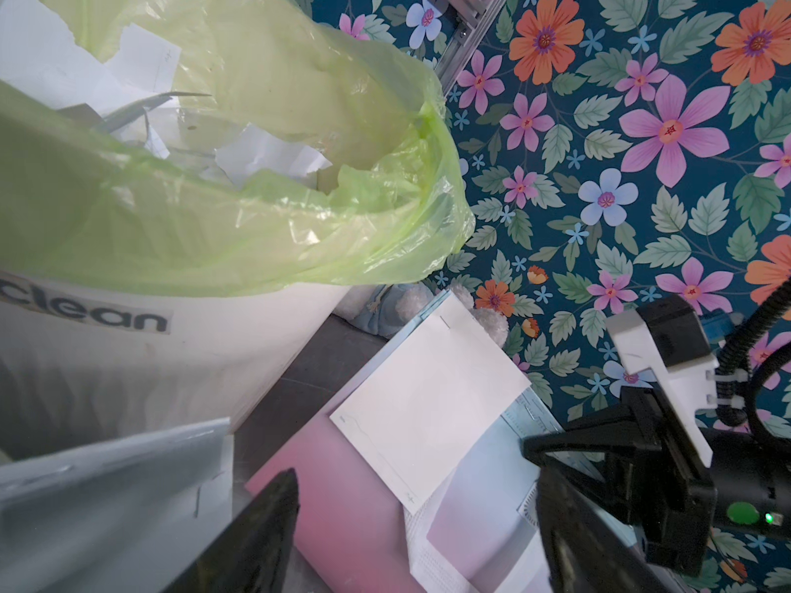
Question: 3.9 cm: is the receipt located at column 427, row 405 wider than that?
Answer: yep

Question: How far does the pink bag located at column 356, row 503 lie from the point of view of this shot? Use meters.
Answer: It's about 0.216 m away.

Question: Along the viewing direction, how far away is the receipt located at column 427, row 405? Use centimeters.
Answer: The depth is 22.9 cm.

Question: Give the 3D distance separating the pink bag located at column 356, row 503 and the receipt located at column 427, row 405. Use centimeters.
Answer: Best guess: 7.4 cm.

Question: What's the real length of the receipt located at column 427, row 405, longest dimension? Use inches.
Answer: I'd say 4.6 in.

